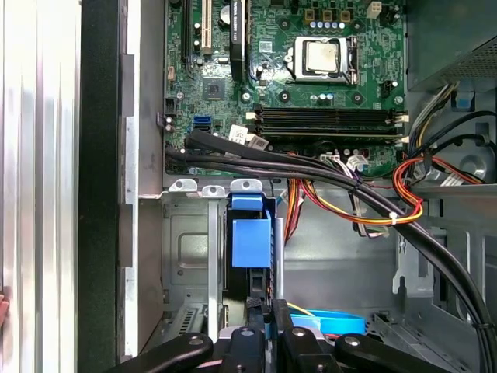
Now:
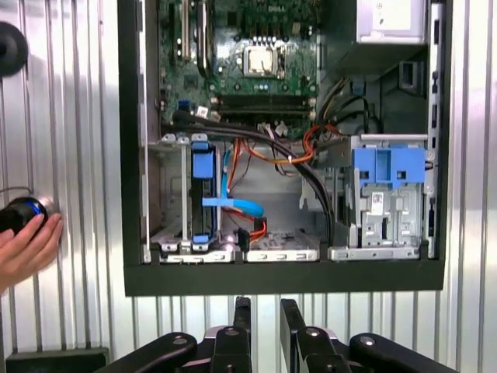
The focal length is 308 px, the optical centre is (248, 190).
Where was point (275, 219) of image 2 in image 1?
[339, 300]
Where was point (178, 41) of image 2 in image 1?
[196, 26]
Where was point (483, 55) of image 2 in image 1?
out of view
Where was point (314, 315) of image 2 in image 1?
out of view
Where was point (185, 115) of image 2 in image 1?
[207, 140]
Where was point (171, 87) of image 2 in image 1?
[182, 96]
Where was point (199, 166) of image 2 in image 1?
[246, 243]
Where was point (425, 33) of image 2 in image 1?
out of view
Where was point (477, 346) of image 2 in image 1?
out of view
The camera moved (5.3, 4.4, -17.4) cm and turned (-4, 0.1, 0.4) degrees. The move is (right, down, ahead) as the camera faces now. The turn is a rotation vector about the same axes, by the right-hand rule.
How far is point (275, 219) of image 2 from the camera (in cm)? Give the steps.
Same point in image 1: (339, 300)
Lens distortion: small
With the camera's turn undone = (339, 300) rotated by (4, -0.1, -0.4) degrees = (337, 276)
Shift in x = 337 - 275 = 62 px
Pixels from centre = 337 - 248 = 89 px
Depth = (focal length × move right - pixels from centre × move ahead) / shift = (308 × 5.3 - 89 × (-17.4)) / 62 = (1632.4 - (-1548.6)) / 62 = 3181 / 62 = 51.3 cm
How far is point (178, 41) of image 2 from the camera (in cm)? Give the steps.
Same point in image 1: (196, 26)
Lens distortion: small
With the camera's turn undone = (196, 26) rotated by (4, -0.1, -0.4) degrees = (192, -2)
Shift in y = -2 - 41 = -43 px
Pixels from centre = -2 - 190 = -192 px
Depth = (focal length × move down - pixels from centre × move ahead) / shift = (308 × 4.4 - (-192) × (-17.4)) / (-43) = (1355.2 - 3340.8) / (-43) = -1985.6 / (-43) = 46.2 cm
